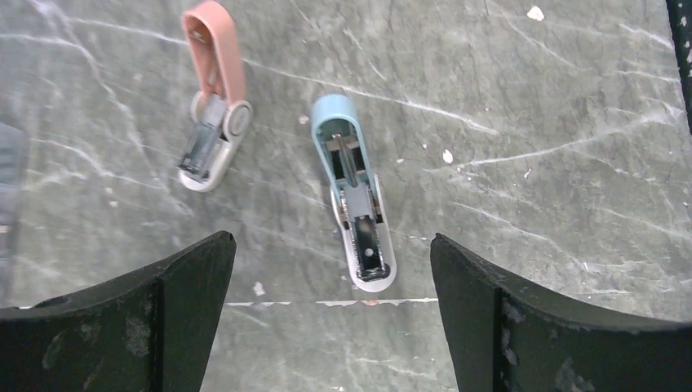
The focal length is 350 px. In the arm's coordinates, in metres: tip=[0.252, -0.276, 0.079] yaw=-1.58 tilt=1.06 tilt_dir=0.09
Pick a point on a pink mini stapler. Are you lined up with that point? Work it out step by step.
Pink mini stapler: pixel (219, 109)
Where the gripper would land if lowered vertically: (349, 244)
Error right in the image: about -0.081 m
Error up in the image: about 0.082 m
Image right, in the arm's axes = (cos(yaw), sin(yaw)) = (cos(-1.58), sin(-1.58)) = (-0.009, -1.000)
Image up, in the arm's axes = (-sin(yaw), cos(yaw)) = (1.000, -0.009)
Move = error right * image right + error up * image up = -0.081 * (-0.009, -1.000) + 0.082 * (1.000, -0.009) = (0.083, 0.080) m
Target = tip + move = (0.252, -0.276) + (0.083, 0.080) = (0.335, -0.196) m
Length of the move = sqrt(0.083^2 + 0.080^2) = 0.115 m
Lined up (within 0.02 m)? 0.115 >= 0.02, so no
